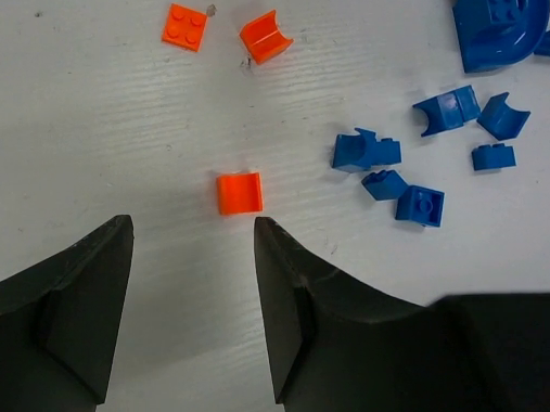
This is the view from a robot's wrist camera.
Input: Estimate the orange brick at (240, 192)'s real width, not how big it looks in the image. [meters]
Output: 0.019 m
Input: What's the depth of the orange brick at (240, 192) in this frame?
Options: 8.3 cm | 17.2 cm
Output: 17.2 cm
